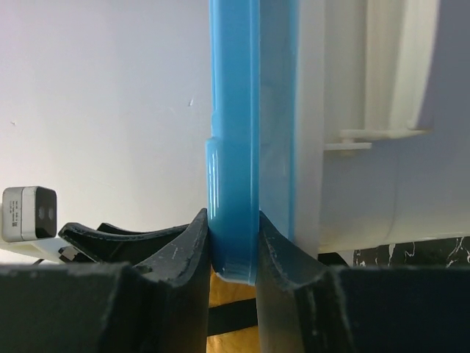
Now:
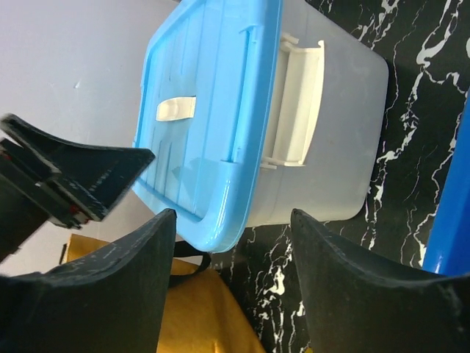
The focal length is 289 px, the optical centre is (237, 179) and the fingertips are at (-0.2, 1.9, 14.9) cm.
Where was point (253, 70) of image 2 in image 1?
out of view
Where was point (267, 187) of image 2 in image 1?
[365, 183]
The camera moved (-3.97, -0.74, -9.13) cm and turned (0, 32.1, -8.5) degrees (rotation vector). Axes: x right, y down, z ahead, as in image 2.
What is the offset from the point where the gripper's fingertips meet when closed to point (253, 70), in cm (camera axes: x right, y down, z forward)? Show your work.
Match in image 1: out of view, so can't triangulate
Estimated depth ≈ 18.6 cm
Right of the camera = (x - centre x) · depth / focal length = (253 - 237) · 18.6 / 289 = 1.0 cm
Down from the camera = (y - centre y) · depth / focal length = (70 - 179) · 18.6 / 289 = -7.0 cm
Offset = (right, down, depth) - fingertips = (1.0, -7.0, 18.6) - (-0.2, 1.9, 14.9) = (1.2, -8.9, 3.7) cm
Between the fingers? no
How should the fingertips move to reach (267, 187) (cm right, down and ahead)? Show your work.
Match in image 1: (365, 183)
Lens distortion: small
Without the rotation = (365, 183) rotated by (0, -32.1, 8.5) degrees = (194, 188)
Disparity in x = 194 - 267 = -73 px
Pixels from centre = 194 - 237 = -43 px
Depth = (focal length · move right - pixels from centre · move ahead) / disparity = (289 · (-3.97) - (-43) · (-9.13)) / (-73) = (-1147.33 - 392.59) / (-73) = -1539.92 / (-73) = 21.1 cm
Right of the camera = (x - centre x) · depth / focal length = (267 - 237) · 21.1 / 289 = 2.2 cm
Down from the camera = (y - centre y) · depth / focal length = (187 - 179) · 21.1 / 289 = 0.6 cm
Offset = (right, down, depth) - fingertips = (2.2, 0.6, 21.1) - (-0.2, 1.9, 14.9) = (2.4, -1.3, 6.2) cm
Between the fingers? no
